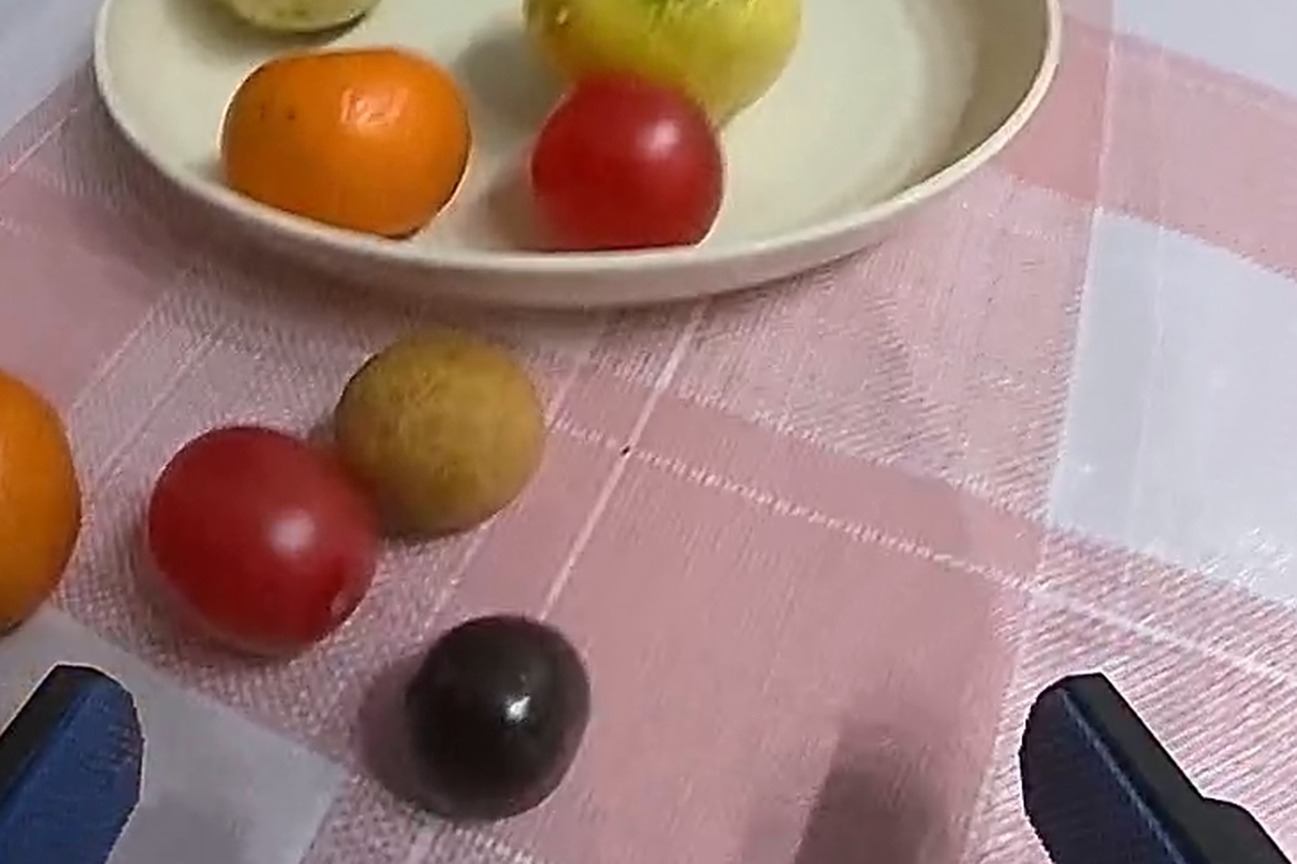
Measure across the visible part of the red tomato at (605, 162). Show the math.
Actual size ≈ 3.2 cm
Edges: (527, 162), (724, 162)
Size in the image = 724 - 527 = 197 px
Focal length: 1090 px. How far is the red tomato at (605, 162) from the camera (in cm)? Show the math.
Distance from the camera = focal length · actual size / size in the image = 1090 · 3.2 / 197 = 17.7 cm
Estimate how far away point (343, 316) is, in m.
0.19
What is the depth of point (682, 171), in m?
0.17
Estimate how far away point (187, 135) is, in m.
0.20
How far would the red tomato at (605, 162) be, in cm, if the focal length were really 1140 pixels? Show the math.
Distance from the camera = focal length · actual size / size in the image = 1140 · 3.2 / 197 = 18.5 cm
